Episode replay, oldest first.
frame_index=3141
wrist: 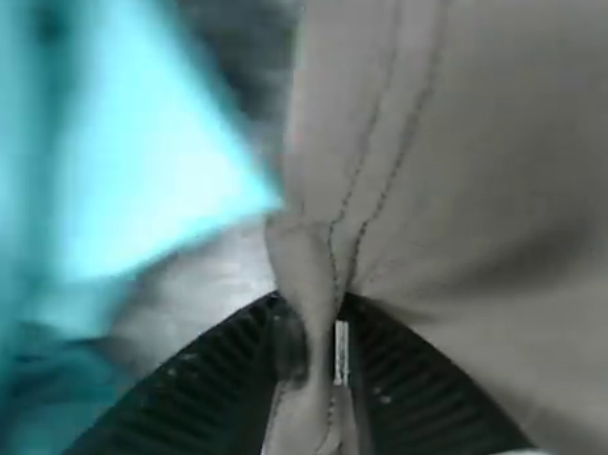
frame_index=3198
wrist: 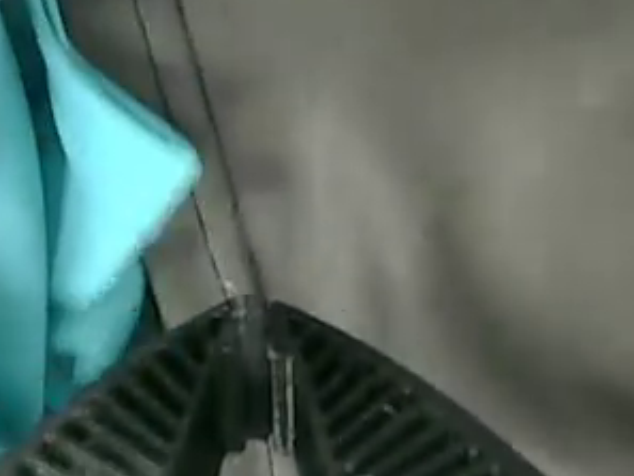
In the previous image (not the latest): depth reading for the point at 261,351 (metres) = 0.105
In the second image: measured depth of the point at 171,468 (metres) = 0.094
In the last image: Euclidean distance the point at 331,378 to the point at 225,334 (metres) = 0.015
